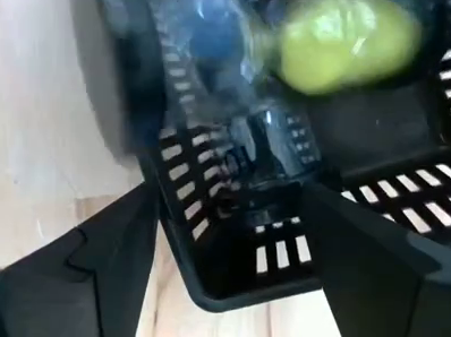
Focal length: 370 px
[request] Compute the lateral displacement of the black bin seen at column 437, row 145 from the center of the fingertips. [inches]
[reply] Right by 3.3 in.
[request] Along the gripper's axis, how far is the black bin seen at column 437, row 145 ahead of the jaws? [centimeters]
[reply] Approximately 3.5 cm.
